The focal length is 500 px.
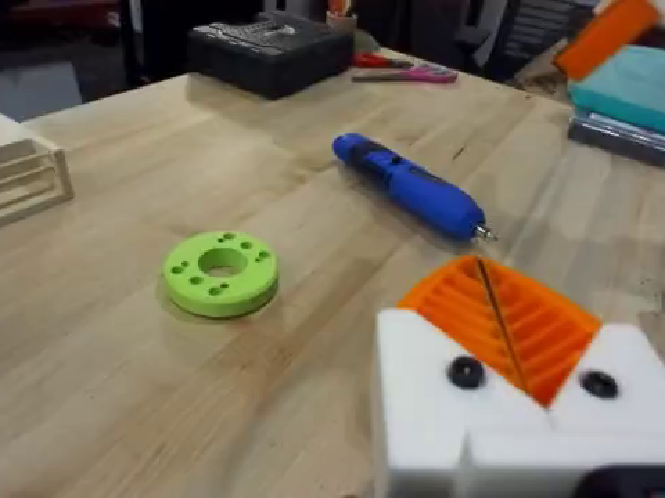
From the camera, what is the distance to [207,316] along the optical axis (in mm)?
378

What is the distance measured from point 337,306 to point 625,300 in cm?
27.1

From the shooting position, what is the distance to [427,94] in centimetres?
82.1

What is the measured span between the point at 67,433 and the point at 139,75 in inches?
112.64

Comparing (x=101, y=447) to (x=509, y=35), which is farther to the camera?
(x=509, y=35)

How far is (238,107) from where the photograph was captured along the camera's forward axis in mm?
698

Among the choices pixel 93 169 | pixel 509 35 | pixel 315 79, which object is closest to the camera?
pixel 93 169

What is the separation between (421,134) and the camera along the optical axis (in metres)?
0.694

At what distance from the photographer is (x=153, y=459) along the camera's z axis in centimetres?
29.1

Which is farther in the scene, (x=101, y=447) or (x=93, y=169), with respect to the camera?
(x=93, y=169)

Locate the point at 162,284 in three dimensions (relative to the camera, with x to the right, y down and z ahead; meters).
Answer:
(-0.134, 0.028, 0.407)

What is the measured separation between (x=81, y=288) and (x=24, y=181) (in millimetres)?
141

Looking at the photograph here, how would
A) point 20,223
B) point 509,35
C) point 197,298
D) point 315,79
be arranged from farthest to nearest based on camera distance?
point 509,35 > point 315,79 > point 20,223 > point 197,298

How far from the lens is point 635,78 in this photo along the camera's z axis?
714 mm

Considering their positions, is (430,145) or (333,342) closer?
(333,342)

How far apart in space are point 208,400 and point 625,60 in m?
0.748

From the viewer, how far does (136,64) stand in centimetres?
279.8

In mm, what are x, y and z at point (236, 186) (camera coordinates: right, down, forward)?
(-101, -66, 535)

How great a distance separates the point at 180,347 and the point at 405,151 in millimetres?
404

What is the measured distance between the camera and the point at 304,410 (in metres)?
0.328

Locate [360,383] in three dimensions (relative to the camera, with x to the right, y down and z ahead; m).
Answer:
(0.020, 0.094, 0.348)

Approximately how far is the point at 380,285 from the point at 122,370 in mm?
209

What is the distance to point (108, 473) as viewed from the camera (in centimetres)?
28.3
